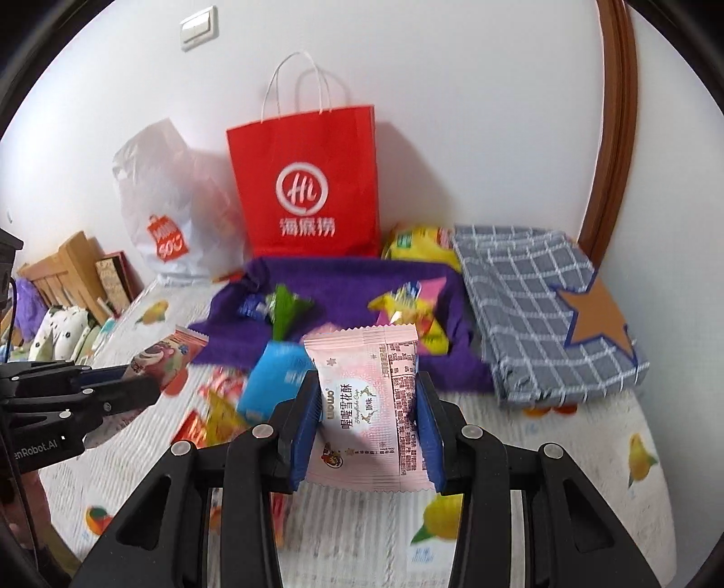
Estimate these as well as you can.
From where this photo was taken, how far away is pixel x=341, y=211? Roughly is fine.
about 40 cm

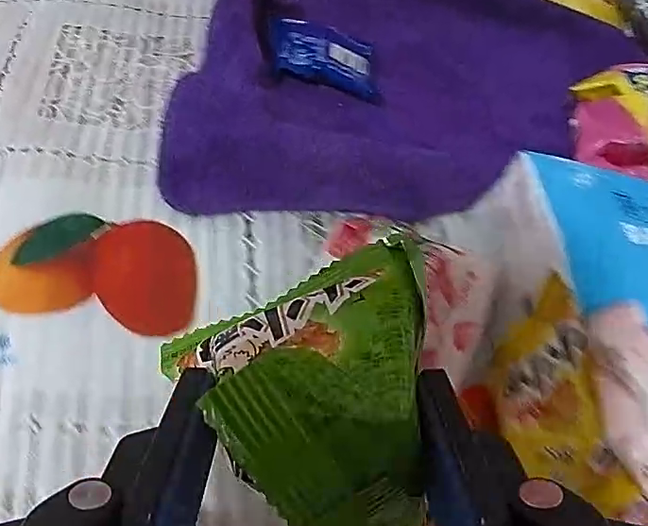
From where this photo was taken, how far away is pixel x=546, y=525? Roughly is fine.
about 7 cm

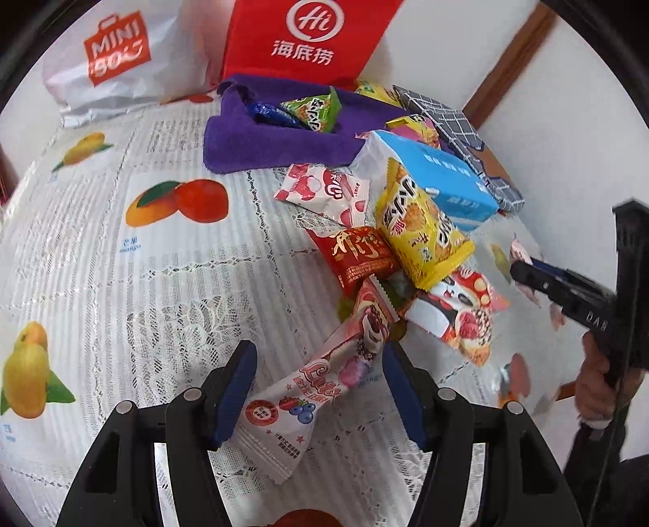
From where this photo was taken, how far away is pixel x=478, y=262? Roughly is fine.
about 25 cm

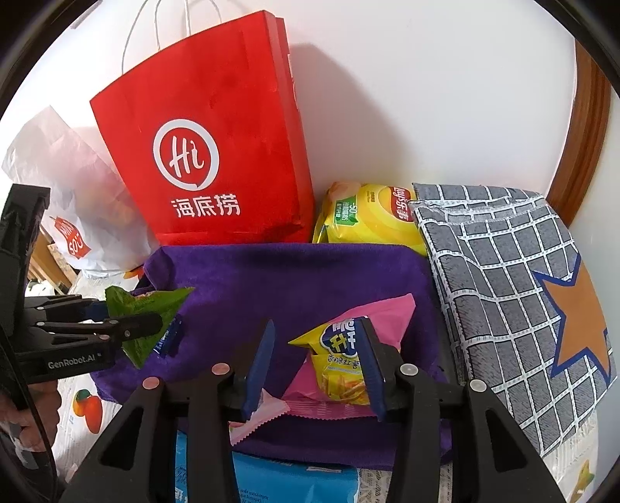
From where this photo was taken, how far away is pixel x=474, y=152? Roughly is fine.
about 26 cm

